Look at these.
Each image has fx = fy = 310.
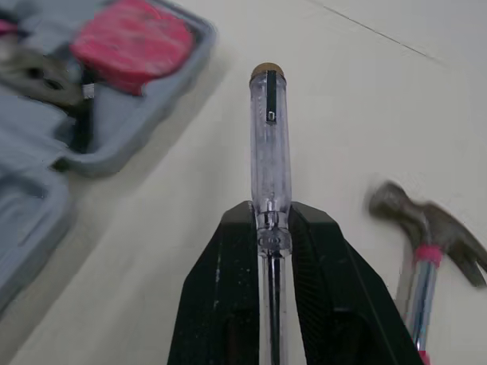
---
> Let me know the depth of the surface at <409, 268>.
It's 6.1 in away.
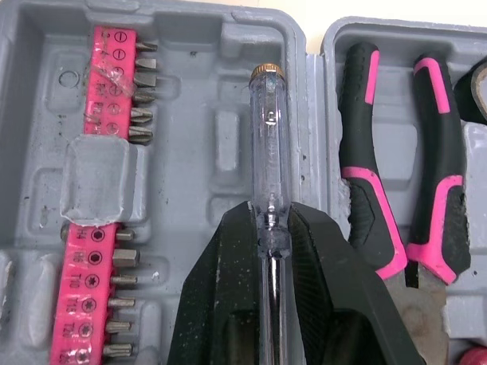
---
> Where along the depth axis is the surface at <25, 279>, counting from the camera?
The surface at <25, 279> sits about 4.1 in away.
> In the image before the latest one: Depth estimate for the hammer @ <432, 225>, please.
The camera is 6.1 in from the hammer @ <432, 225>.
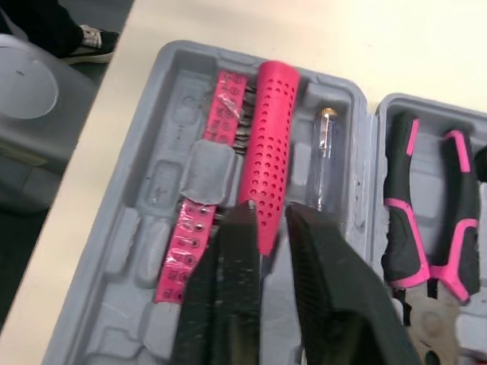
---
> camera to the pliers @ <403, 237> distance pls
It's 6.0 in away.
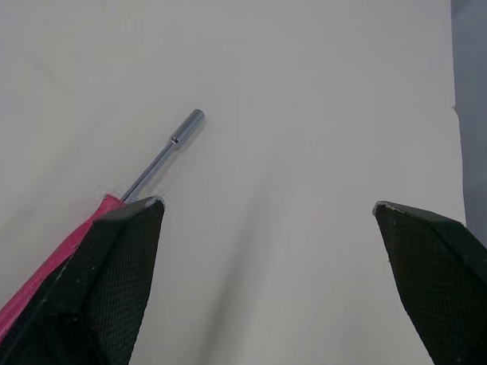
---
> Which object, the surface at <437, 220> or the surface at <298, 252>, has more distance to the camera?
The surface at <298, 252> is further.
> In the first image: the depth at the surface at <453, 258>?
It's 6.2 in away.
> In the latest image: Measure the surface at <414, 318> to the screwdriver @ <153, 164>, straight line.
Around 6.0 in.
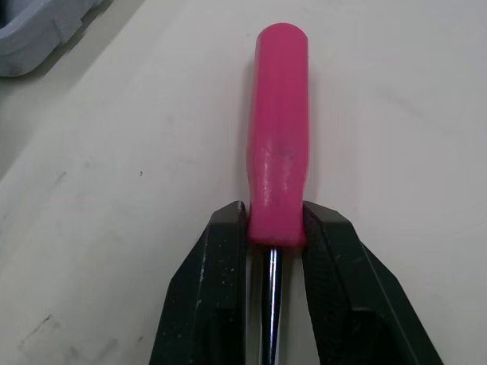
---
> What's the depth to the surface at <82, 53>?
Its depth is about 4.9 in.
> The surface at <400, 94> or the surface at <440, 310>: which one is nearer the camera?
The surface at <440, 310> is closest.
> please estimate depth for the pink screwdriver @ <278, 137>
It's roughly 3.8 in from the lens.
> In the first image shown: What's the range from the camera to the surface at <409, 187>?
The surface at <409, 187> sits about 7.1 in away.
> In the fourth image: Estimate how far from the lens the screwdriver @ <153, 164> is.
Around 7.3 in.
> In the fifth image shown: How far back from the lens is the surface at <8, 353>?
The surface at <8, 353> sits about 3.2 in away.
